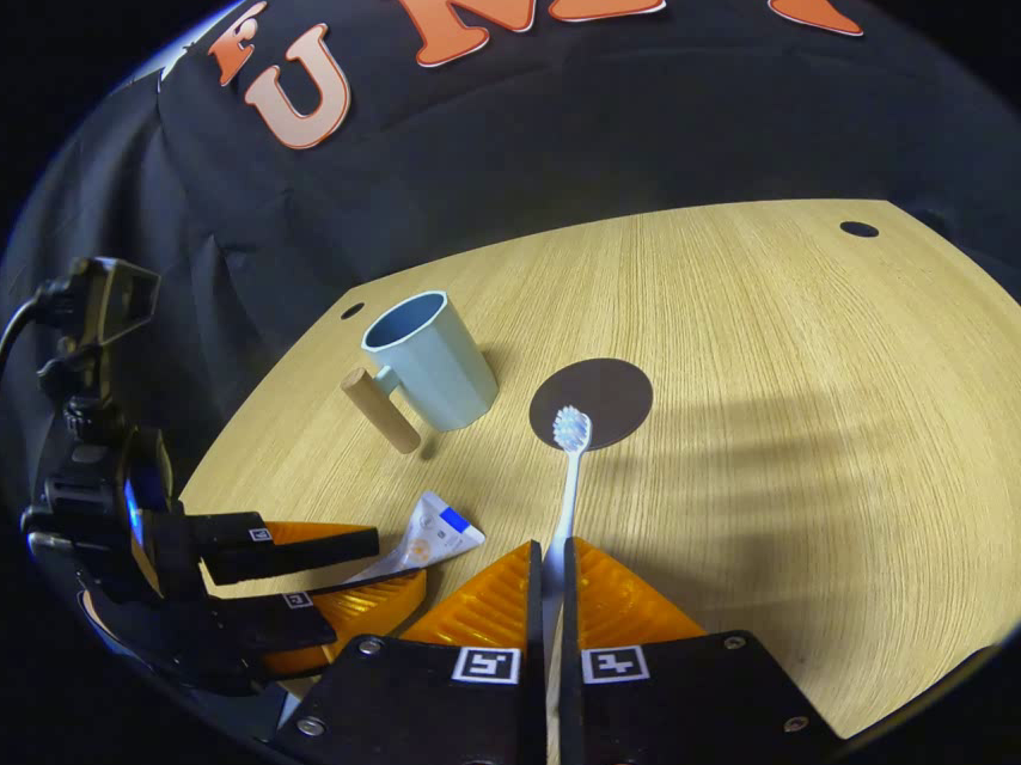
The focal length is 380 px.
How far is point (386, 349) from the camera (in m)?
0.227
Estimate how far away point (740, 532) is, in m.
0.154
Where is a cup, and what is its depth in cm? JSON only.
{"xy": [417, 343], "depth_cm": 22.9}
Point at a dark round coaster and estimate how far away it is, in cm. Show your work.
Location: (598, 385)
Opposite edges: (531, 404), (650, 404)
Span in the image = 650 - 531 = 119 px
Physical span ≈ 8.2 cm
Depth = focal length · physical span / span in the image = 380 · 8.2 / 119 = 26.2 cm
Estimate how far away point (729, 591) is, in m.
0.134
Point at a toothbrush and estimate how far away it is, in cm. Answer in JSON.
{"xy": [572, 423], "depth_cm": 17.6}
